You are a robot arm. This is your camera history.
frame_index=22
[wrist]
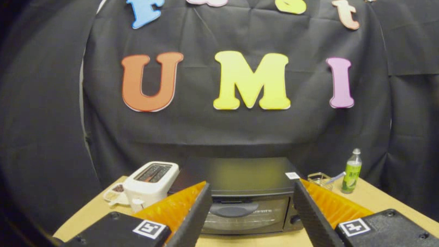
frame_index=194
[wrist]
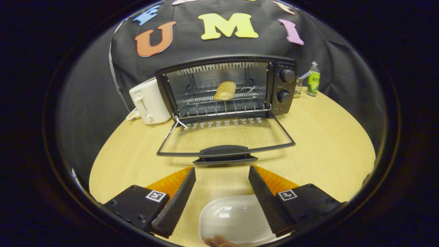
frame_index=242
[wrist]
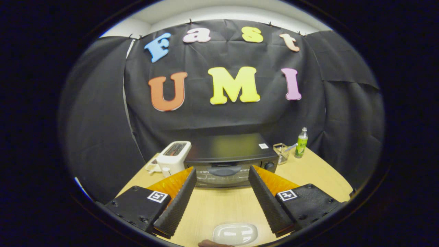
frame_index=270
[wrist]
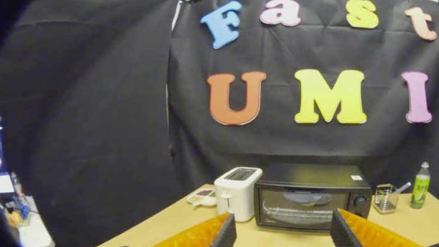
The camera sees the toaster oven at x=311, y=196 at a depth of 17.8 inches.
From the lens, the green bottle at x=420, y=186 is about 16.4 inches away.
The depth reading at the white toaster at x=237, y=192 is 22.9 inches.
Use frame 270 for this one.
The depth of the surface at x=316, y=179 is 19.8 inches.
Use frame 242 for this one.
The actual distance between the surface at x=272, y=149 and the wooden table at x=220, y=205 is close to 12.2 inches.
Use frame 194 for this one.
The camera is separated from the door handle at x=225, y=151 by 6.8 inches.
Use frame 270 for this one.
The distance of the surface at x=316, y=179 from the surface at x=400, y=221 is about 14.3 inches.
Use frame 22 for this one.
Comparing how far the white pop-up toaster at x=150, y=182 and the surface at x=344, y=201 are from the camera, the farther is the white pop-up toaster at x=150, y=182.
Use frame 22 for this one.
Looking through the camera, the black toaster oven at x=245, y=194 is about 12.4 inches away.
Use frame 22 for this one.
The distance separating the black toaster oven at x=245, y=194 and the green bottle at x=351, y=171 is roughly 17.4 inches.
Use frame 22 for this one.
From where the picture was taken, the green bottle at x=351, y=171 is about 18.8 inches away.
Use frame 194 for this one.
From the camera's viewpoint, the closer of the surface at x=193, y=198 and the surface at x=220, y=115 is the surface at x=193, y=198.
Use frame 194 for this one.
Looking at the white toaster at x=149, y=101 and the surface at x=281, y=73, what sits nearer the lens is the surface at x=281, y=73.
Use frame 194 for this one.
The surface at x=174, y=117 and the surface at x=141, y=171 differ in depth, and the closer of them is the surface at x=141, y=171.
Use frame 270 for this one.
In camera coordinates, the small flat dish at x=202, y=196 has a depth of 30.9 inches.
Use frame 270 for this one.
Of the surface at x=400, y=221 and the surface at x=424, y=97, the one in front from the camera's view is the surface at x=400, y=221.
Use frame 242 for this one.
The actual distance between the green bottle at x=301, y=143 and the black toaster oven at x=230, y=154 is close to 17.4 inches.
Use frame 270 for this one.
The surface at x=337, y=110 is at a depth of 32.1 inches.
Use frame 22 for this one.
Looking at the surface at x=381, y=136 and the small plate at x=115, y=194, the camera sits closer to the small plate at x=115, y=194.
